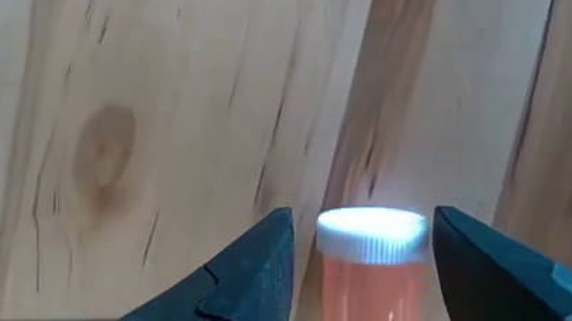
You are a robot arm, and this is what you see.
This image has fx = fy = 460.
Reaching the red-orange bottle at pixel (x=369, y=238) means the fingers travel 1 mm to the left, 3 mm down and 2 mm back.
